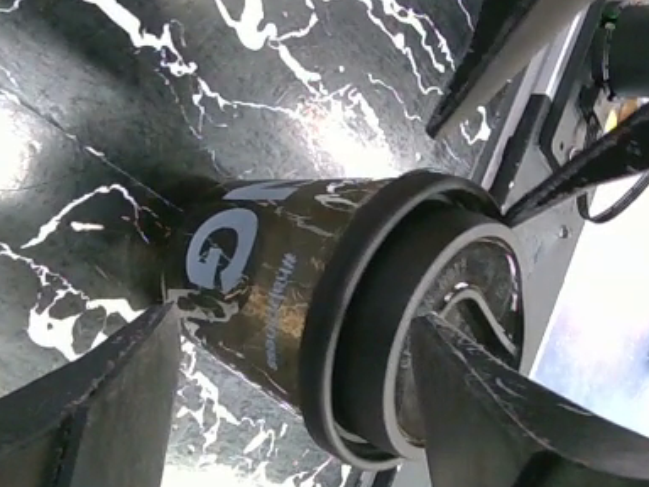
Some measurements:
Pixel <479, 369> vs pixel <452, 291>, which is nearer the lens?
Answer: pixel <479, 369>
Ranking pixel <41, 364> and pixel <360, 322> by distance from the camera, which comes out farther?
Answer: pixel <41, 364>
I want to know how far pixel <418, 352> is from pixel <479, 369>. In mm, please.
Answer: 40 mm
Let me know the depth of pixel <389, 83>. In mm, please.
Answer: 317 mm
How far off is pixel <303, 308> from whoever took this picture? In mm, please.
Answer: 167 mm
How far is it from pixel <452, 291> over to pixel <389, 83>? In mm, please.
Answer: 164 mm
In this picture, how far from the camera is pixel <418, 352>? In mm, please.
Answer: 146 mm
